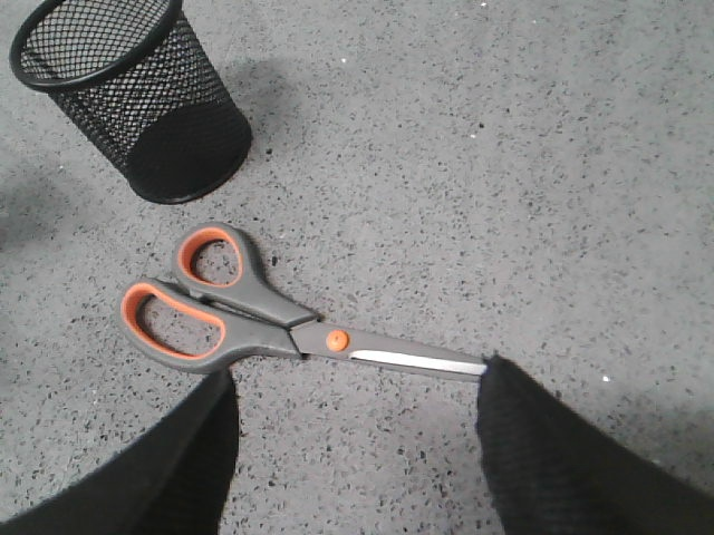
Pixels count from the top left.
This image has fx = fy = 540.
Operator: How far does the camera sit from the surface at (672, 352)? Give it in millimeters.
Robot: ~218 mm
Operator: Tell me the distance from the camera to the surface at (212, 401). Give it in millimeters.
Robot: ~96 mm
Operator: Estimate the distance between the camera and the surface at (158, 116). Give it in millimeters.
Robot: ~281 mm
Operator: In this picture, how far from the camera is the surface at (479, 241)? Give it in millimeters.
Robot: ~265 mm
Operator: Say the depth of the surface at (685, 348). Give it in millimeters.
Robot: ~218 mm
